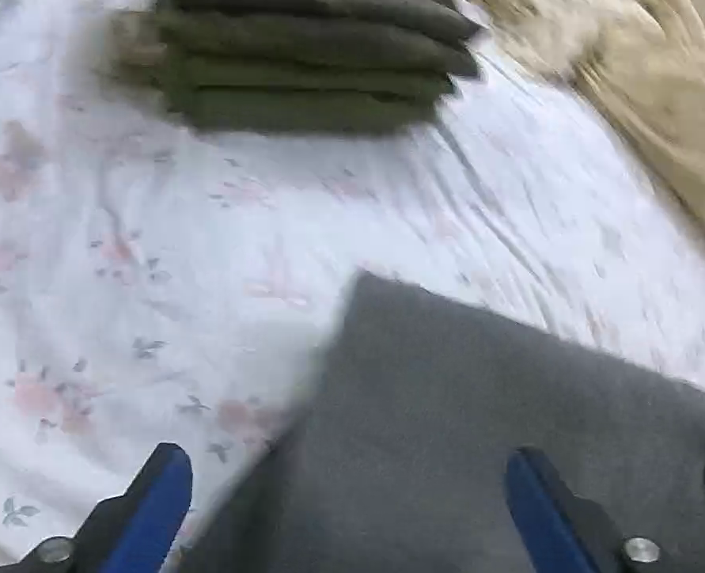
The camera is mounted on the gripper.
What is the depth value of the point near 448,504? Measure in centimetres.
19.2
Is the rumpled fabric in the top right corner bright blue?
No, the rumpled fabric in the top right corner is tan.
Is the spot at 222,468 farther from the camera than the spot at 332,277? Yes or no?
No
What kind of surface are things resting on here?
They are resting on a white sheet with a pink floral print.
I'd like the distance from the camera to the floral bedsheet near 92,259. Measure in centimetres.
27.9
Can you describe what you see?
I see a dark grey piece of fabric between my two blue-padded gripper fingers, a stack of folded dark greenish cloth further back, and some rumpled tan fabric at the top right, all on a pale flowered sheet.
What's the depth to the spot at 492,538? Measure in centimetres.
18.2
